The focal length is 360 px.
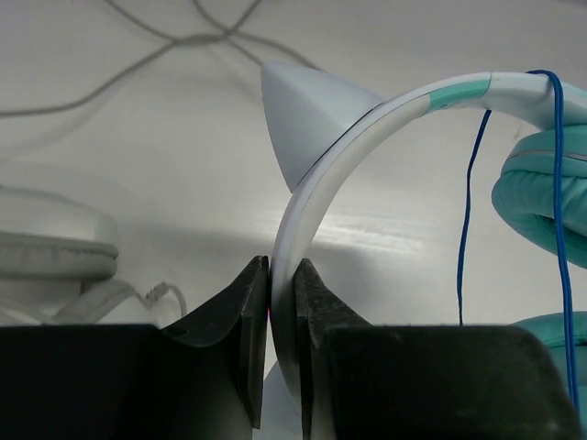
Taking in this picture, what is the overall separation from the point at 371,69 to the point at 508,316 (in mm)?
269

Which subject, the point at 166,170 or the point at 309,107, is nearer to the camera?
the point at 309,107

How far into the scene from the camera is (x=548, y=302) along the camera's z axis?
0.336 m

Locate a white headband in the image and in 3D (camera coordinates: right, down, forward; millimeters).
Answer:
[315, 188], at (7, -13, 123)

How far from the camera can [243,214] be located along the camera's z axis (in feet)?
0.987

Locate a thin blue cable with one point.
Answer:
[466,229]

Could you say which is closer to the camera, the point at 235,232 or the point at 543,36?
the point at 235,232

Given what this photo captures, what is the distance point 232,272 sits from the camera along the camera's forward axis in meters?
0.289

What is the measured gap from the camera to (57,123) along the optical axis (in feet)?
0.943

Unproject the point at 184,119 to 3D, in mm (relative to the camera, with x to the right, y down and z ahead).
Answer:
(-96, -91, 308)

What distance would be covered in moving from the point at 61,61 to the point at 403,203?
1.048 ft

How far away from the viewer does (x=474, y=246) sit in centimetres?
33.5

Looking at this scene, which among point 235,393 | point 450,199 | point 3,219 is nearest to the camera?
point 235,393

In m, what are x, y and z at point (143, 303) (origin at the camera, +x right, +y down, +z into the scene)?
(-0.094, 0.048, 0.219)

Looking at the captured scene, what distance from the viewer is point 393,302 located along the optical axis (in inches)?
12.15

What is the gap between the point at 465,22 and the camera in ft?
1.281

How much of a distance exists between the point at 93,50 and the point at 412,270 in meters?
0.337

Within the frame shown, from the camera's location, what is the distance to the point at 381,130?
123 mm

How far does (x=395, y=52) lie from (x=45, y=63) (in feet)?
1.052
